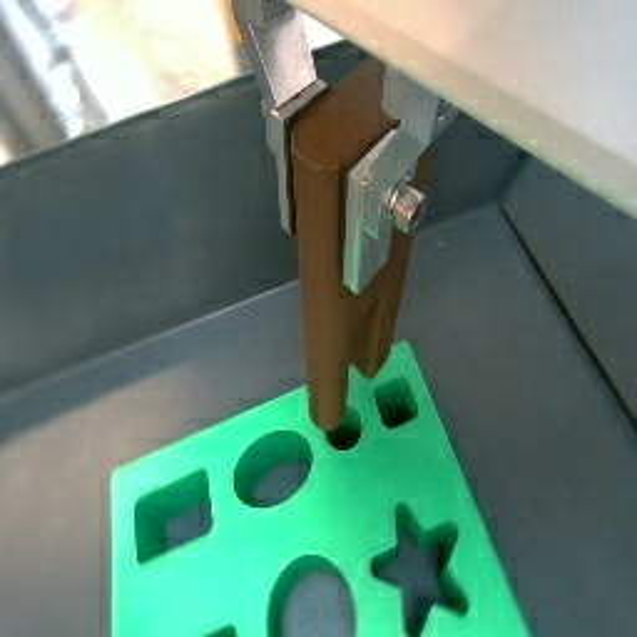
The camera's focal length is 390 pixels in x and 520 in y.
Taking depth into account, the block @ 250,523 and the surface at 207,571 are three centimetres apart.
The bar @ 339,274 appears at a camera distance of fourteen centimetres.
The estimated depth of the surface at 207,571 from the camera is twenty-four centimetres.
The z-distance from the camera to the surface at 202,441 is twenty-eight centimetres.
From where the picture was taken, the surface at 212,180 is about thirty-two centimetres away.
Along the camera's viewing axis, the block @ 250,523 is twenty-five centimetres out.
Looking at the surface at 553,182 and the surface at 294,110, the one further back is the surface at 553,182.
